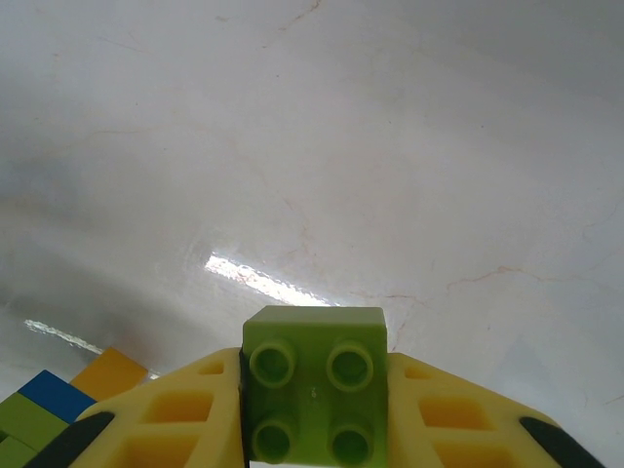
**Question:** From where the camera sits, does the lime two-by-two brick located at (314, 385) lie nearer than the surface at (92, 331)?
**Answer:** yes

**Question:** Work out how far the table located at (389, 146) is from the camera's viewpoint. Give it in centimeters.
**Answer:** Around 19.3 cm.

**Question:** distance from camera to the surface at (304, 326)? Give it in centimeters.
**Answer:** I'd say 8.1 cm.

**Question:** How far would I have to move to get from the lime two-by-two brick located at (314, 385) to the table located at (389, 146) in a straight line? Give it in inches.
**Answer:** That's roughly 5.6 in.

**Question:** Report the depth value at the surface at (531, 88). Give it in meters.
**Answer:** About 0.176 m.

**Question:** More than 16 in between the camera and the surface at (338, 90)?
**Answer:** no

